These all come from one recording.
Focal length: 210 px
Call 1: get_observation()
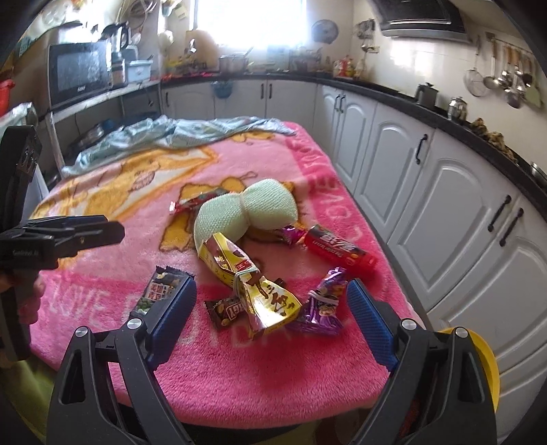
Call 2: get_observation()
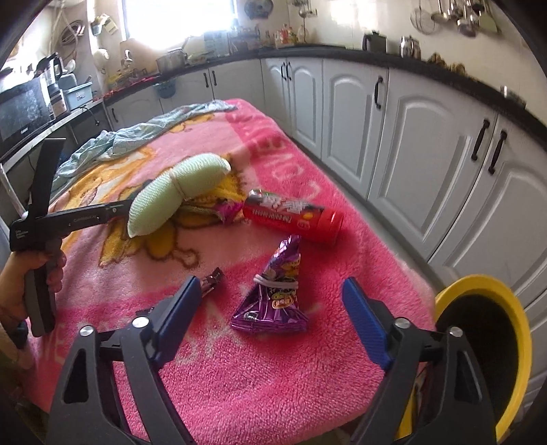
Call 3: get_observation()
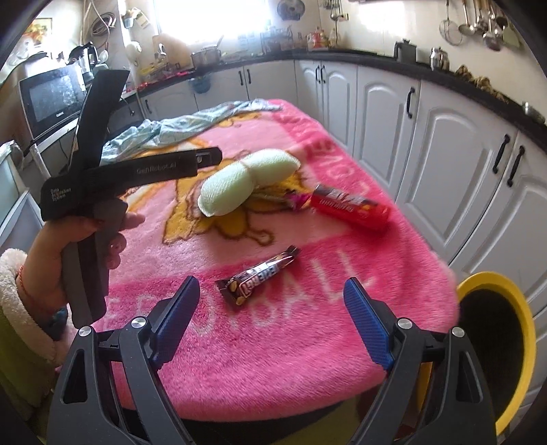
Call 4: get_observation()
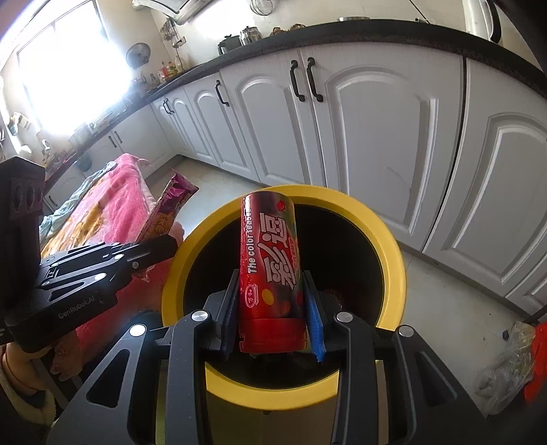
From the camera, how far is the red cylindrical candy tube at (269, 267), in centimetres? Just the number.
10.0
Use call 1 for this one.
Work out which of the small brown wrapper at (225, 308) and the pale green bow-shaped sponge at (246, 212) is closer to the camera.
small brown wrapper
